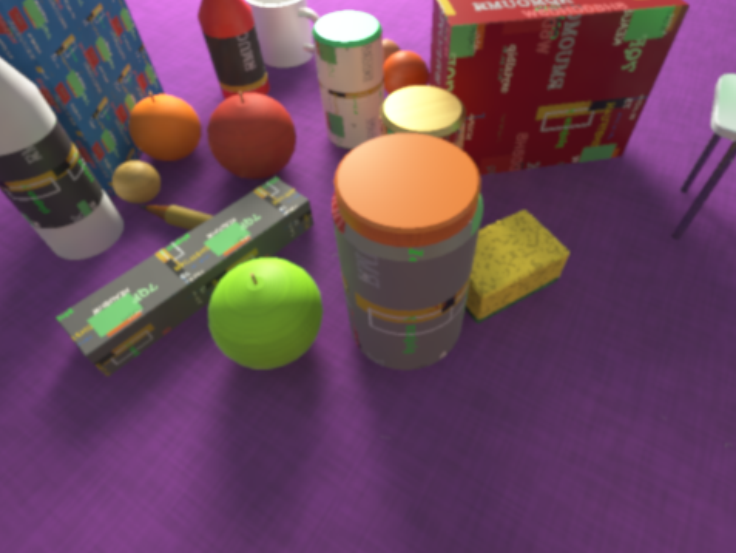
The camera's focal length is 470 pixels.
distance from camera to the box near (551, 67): 38.7 cm
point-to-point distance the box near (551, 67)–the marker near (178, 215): 35.6 cm
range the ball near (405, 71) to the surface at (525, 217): 23.9 cm
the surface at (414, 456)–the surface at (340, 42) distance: 34.5 cm
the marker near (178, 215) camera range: 44.2 cm
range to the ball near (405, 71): 51.7 cm
